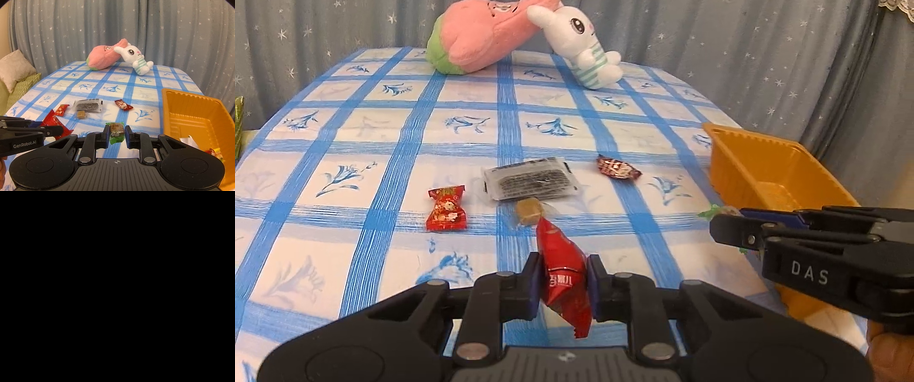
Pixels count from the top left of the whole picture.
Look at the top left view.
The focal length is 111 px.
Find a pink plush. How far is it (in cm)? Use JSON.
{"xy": [102, 58], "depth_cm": 49.0}
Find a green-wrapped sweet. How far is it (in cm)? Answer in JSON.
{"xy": [116, 131], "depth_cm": 12.8}
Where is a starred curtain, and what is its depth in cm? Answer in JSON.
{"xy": [73, 29], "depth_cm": 65.1}
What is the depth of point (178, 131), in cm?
23.2
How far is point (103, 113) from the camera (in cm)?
29.6
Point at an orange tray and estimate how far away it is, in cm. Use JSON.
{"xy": [190, 111], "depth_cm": 26.5}
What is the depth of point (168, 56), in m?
0.650
